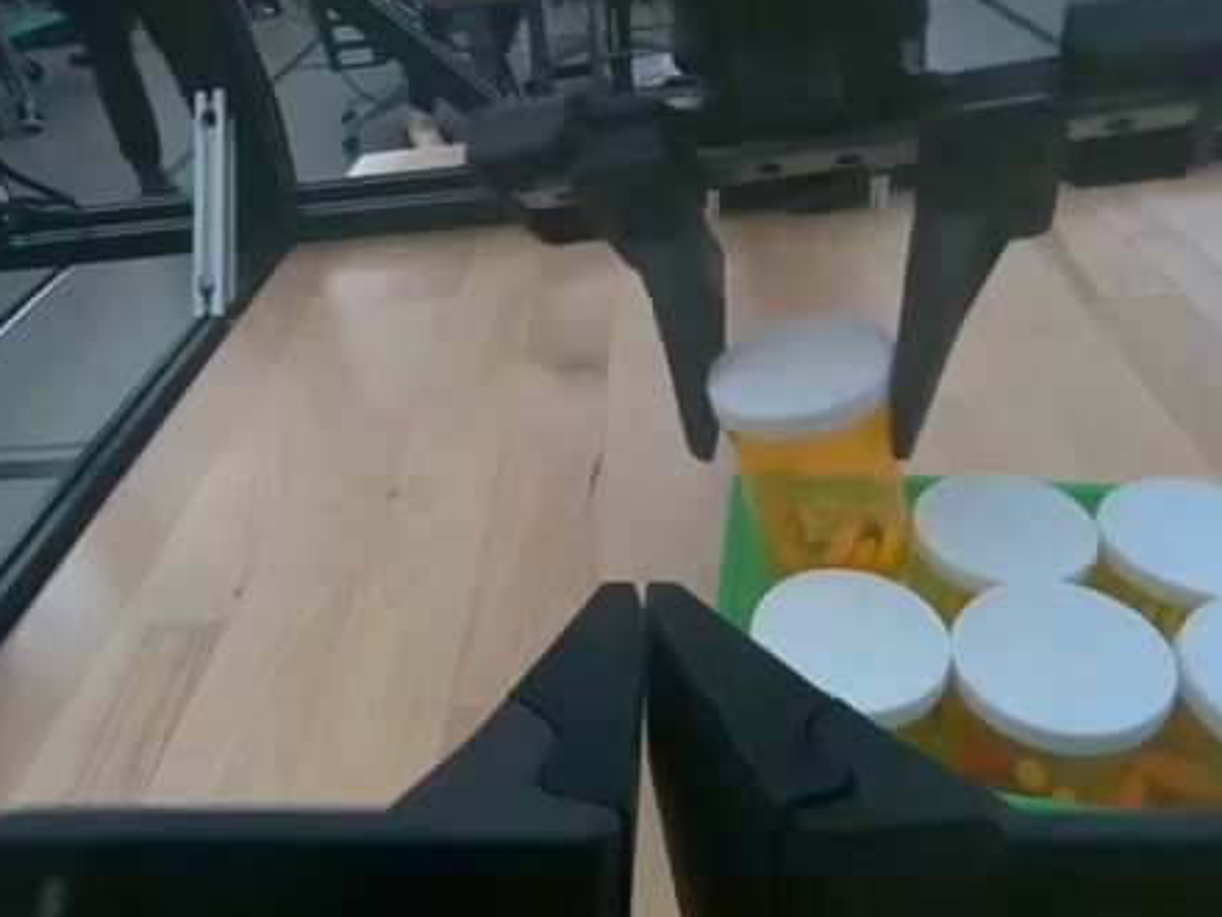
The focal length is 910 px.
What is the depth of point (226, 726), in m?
0.30
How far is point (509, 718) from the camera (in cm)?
7.0
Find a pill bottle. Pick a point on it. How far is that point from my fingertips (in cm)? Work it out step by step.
Where the fingertips would meet: at (645, 639), depth ≈ 10.9 cm
Pill bottle: at (801, 379), depth ≈ 21.7 cm
Forward = object depth - fingertip depth = 21.7 - 10.9 = 10.8 cm
Right of the fingertips ≈ 4.8 cm
Down from the fingertips ≈ -4.4 cm
Distance = sqrt(forward^2 + right^2 + down^2) = sqrt(10.8^2 + 4.8^2 + (-4.4)^2) = 12.6 cm
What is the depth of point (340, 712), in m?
0.30
